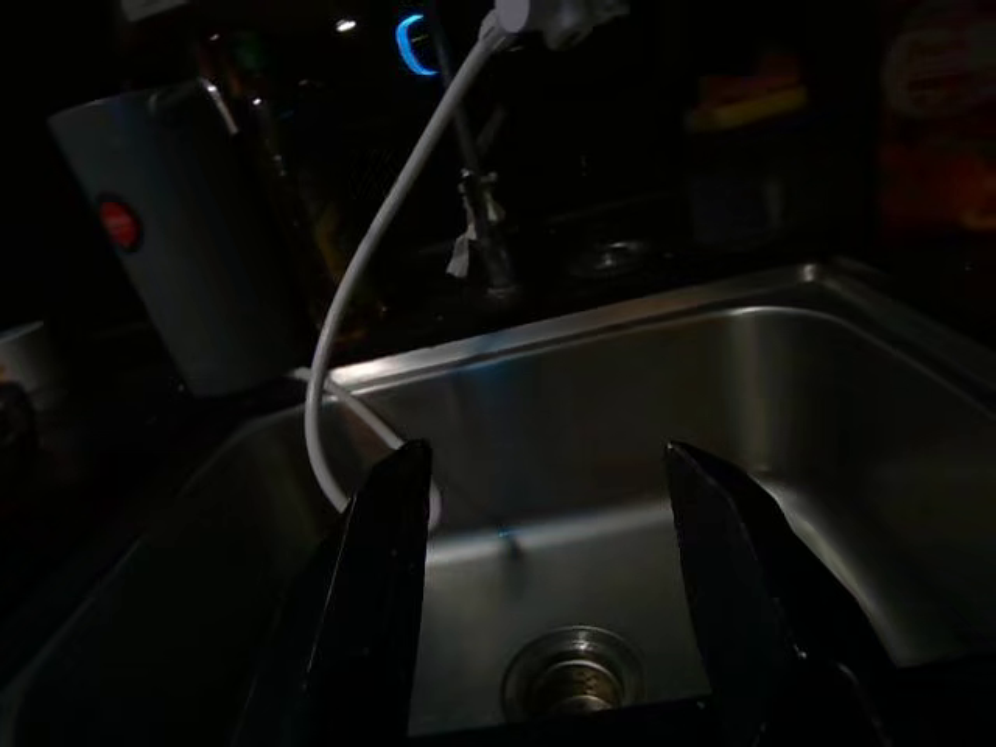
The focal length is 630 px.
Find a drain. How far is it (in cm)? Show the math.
Location: (576, 669)
Endpoints: (505, 678), (638, 662)
Span in the image = sqrt((638 - 505)^2 + (678 - 662)^2) = 134 px
Real span ≈ 10.3 cm
Depth = focal length * real span / span in the image = 630 * 10.3 / 134 = 48.4 cm
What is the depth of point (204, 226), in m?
0.50
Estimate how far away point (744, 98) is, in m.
0.49
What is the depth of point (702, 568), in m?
0.09
